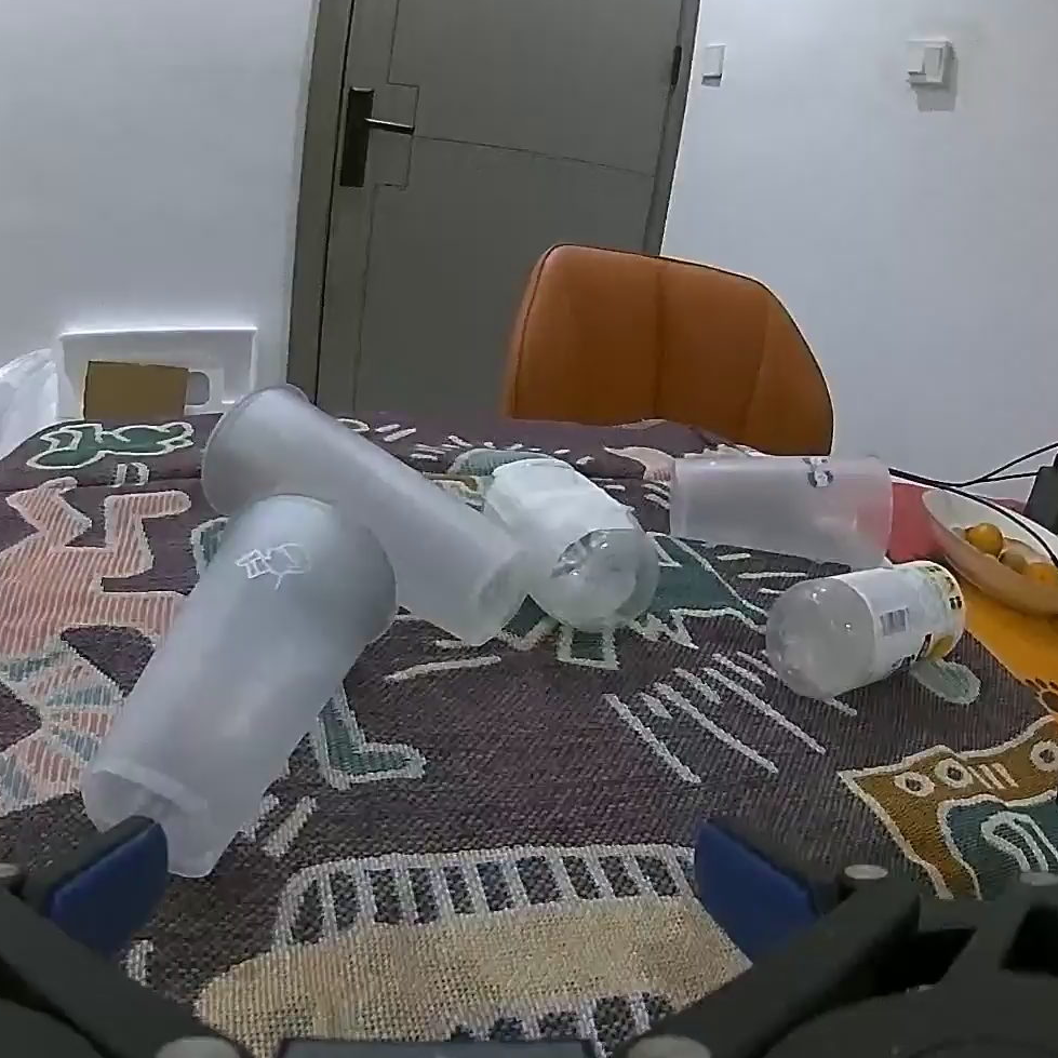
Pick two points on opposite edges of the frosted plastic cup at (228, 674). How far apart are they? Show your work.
True size ≈ 6.2 cm
Edges: (165, 636), (312, 726)
Apparent size = √((312 - 165)² + (726 - 636)²) = 172 px
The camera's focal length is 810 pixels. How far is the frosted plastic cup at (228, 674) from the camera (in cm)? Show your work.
Distance from the camera = focal length · true size / apparent size = 810 · 6.2 / 172 = 29.2 cm
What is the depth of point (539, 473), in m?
0.428
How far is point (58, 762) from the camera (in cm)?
28.9
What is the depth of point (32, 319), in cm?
152.9
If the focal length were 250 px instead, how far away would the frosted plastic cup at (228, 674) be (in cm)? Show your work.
Distance from the camera = focal length · true size / apparent size = 250 · 6.2 / 172 = 9.0 cm
